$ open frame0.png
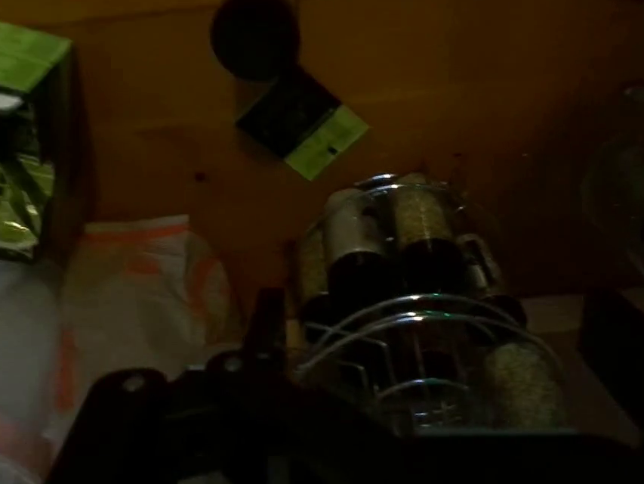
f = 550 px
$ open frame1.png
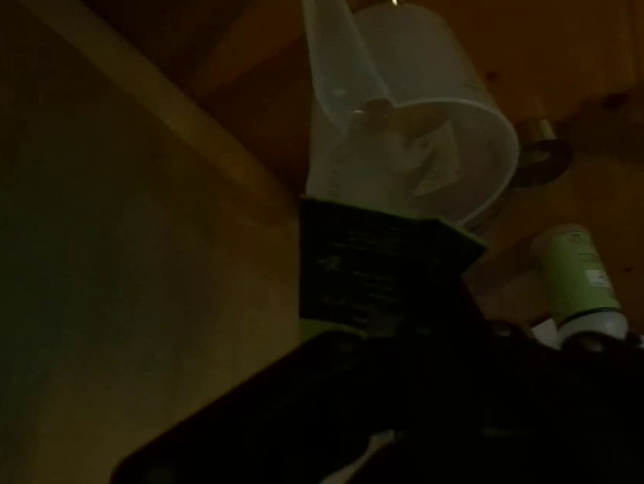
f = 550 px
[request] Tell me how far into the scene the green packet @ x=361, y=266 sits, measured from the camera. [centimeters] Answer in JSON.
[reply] {"estimate_cm": 17.4}
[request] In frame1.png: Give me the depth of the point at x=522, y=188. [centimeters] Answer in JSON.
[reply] {"estimate_cm": 53.1}
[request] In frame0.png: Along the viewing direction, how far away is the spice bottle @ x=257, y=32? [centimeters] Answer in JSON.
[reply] {"estimate_cm": 27.3}
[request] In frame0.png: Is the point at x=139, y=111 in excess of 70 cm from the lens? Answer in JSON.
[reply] {"estimate": false}
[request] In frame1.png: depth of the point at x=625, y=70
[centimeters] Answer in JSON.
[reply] {"estimate_cm": 44.1}
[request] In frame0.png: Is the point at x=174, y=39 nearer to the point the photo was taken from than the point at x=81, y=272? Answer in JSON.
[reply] {"estimate": true}
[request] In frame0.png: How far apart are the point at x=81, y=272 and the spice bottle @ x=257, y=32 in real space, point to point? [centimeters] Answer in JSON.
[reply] {"estimate_cm": 24.9}
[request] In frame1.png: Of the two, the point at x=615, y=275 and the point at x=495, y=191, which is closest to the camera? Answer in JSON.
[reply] {"estimate": "point at x=495, y=191"}
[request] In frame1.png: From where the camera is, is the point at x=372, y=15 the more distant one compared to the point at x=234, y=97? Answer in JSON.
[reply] {"estimate": false}
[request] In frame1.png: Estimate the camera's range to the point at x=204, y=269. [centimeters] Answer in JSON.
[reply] {"estimate_cm": 37.7}
